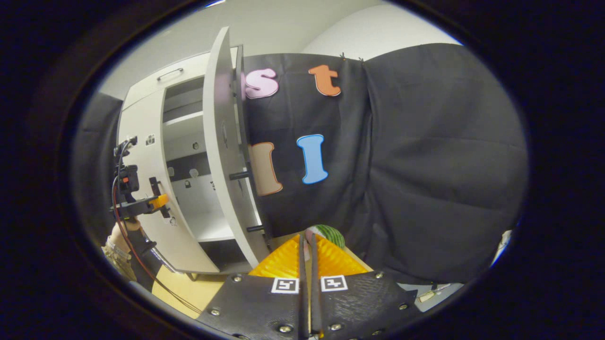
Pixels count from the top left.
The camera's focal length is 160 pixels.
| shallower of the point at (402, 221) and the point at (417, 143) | point at (417, 143) |
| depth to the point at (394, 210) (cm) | 65.7 |
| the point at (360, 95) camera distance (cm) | 67.9 |
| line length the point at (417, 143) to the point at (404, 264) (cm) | 83.9 |
